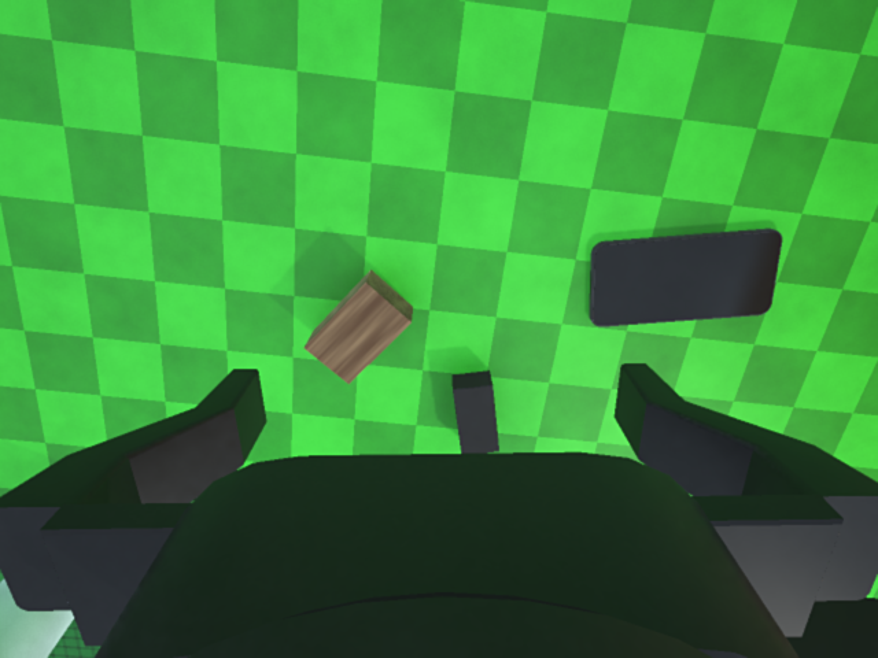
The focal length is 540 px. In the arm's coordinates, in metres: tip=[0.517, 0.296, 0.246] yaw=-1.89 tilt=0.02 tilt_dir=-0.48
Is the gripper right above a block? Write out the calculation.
Block: pixel (360, 328)
Going straight down, the gripper lands at: (436, 198)
Gap right in the image ≈ -0.062 m
Gap up in the image ≈ -0.094 m
Image right, in the arm's axes = (cos(yaw), sin(yaw)) = (cos(-1.89), sin(-1.89)) = (-0.314, -0.949)
Image up, in the arm's axes = (-sin(yaw), cos(yaw)) = (0.949, -0.314)
Move = gap right × image right + gap up × image up = -0.062 × (-0.314, -0.949) + (-0.094) × (0.949, -0.314) = (-0.070, 0.088) m
New position = tip + move = (0.517, 0.296) + (-0.070, 0.088) = (0.447, 0.384) m
Distance to move = √((-0.070)² + 0.088²) = 0.112 m
Lined up (within 0.02 m)? 0.112 ≥ 0.02, so no
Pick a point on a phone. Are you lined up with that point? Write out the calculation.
Phone: pixel (683, 277)
Going straight down, the gripper lands at: (436, 198)
Gap right in the image ≈ 0.200 m
Gap up in the image ≈ -0.064 m
Image right, in the arm's axes = (cos(yaw), sin(yaw)) = (cos(-1.89), sin(-1.89)) = (-0.314, -0.949)
Image up, in the arm's axes = (-sin(yaw), cos(yaw)) = (0.949, -0.314)
Move = gap right × image right + gap up × image up = 0.200 × (-0.314, -0.949) + (-0.064) × (0.949, -0.314) = (-0.124, -0.170) m
New position = tip + move = (0.517, 0.296) + (-0.124, -0.170) = (0.393, 0.126) m
Distance to move = √((-0.124)² + (-0.170)²) = 0.210 m
Lined up (within 0.02 m)? 0.210 ≥ 0.02, so no
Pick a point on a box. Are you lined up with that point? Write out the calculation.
Box: pixel (475, 411)
Going straight down, the gripper lands at: (436, 198)
Gap right in the image ≈ 0.031 m
Gap up in the image ≈ -0.175 m
Image right, in the arm's axes = (cos(yaw), sin(yaw)) = (cos(-1.89), sin(-1.89)) = (-0.314, -0.949)
Image up, in the arm's axes = (-sin(yaw), cos(yaw)) = (0.949, -0.314)
Move = gap right × image right + gap up × image up = 0.031 × (-0.314, -0.949) + (-0.175) × (0.949, -0.314) = (-0.176, 0.026) m
New position = tip + move = (0.517, 0.296) + (-0.176, 0.026) = (0.341, 0.322) m
Distance to move = √((-0.176)² + 0.026²) = 0.178 m
Lined up (within 0.02 m)? 0.178 ≥ 0.02, so no
